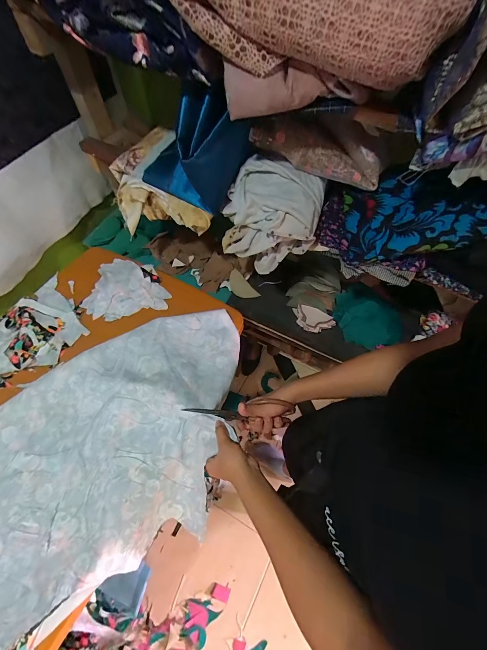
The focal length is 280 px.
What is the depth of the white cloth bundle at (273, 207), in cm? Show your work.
Edges: (307, 173), (258, 273)
Real size ≈ 23.0 cm
Size in pixels = √((307 - 258)² + (273 - 173)²) = 111 px
Depth = focal length · real size / size in pixels = 280 · 23.0 / 111 = 58.0 cm
